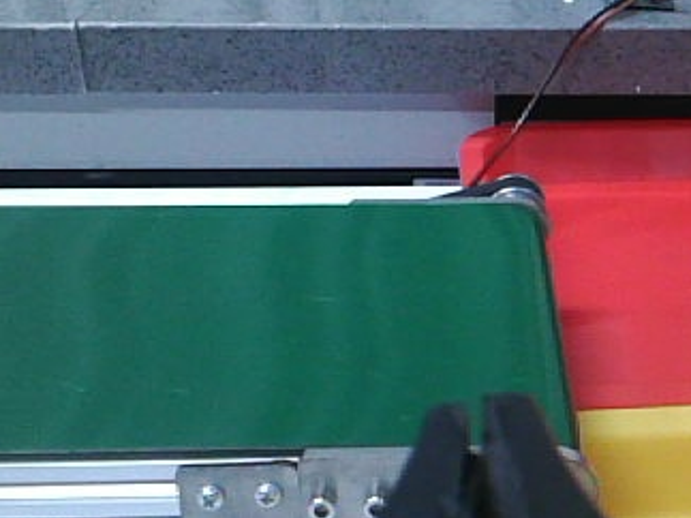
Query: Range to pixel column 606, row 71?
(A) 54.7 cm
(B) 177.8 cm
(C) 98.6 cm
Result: A
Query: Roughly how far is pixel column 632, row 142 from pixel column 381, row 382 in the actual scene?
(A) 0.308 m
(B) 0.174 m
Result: A
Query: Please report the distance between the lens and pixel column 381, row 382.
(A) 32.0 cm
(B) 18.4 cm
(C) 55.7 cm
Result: A
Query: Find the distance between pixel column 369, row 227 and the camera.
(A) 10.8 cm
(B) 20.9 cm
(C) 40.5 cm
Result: C
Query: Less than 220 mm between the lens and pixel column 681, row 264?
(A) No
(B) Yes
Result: A
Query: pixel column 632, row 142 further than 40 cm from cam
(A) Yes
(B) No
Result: A
